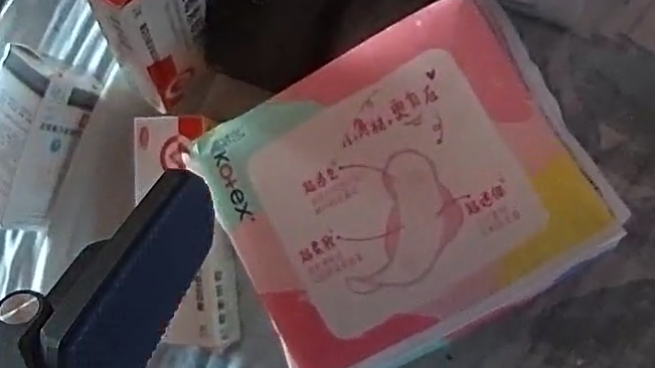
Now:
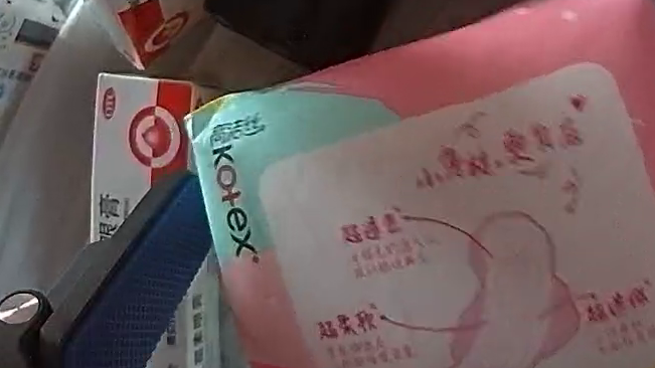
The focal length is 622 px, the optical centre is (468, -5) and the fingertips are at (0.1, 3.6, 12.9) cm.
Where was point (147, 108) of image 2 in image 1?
[172, 137]
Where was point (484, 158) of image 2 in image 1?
[380, 120]
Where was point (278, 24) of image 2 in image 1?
[261, 69]
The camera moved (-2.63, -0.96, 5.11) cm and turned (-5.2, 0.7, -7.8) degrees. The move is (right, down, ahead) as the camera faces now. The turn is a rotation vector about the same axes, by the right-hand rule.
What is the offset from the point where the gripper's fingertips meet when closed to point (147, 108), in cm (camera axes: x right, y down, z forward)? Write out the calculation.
Same point in image 1: (172, 137)
Lens distortion: large, but it has little effect on this depth
With the camera's turn undone = (172, 137) rotated by (5.2, -0.7, 7.8) degrees = (154, 38)
Parallax in y = 38 − 108 = -70 px
Pixels from centre = 38 − (-5) = 43 px
Depth = (focal length × move down − pixels from centre × move ahead) / parallax = (622 × (-0.96) − 43 × 5.11) / (-70) = (-597.12 − 219.73) / (-70) = -816.85 / (-70) = 11.7 cm
Right of the camera ≈ -6.8 cm
Down from the camera ≈ 2.4 cm
From the fingertips = (right, down, depth) − fingertips = (-6.8, 2.4, 11.7) − (0.1, 3.6, 12.9) = (-6.9, -1.2, -1.2) cm
Between the fingers? no
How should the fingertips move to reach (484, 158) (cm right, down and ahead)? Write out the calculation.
Same point in image 1: (380, 120)
Lens distortion: small
With the camera's turn undone = (380, 120) rotated by (5.2, -0.7, 7.8) degrees = (361, 49)
Parallax in x = 361 − 484 = -123 px
Pixels from centre = 361 − 468 = -107 px
Depth = (focal length × move right − pixels from centre × move ahead) / parallax = (622 × (-2.63) − (-107) × 5.11) / (-123) = (-1635.86 − (-546.77)) / (-123) = -1089.09 / (-123) = 8.9 cm
Right of the camera = (x − centre x) × depth / focal length = (484 − 468) × 8.9 / 622 = 0.2 cm
Down from the camera = (y − centre y) × depth / focal length = (158 − (-5)) × 8.9 / 622 = 2.3 cm
From the fingertips = (right, down, depth) − fingertips = (0.2, 2.3, 8.9) − (0.1, 3.6, 12.9) = (0.1, -1.3, -4.0) cm
Between the fingers? no
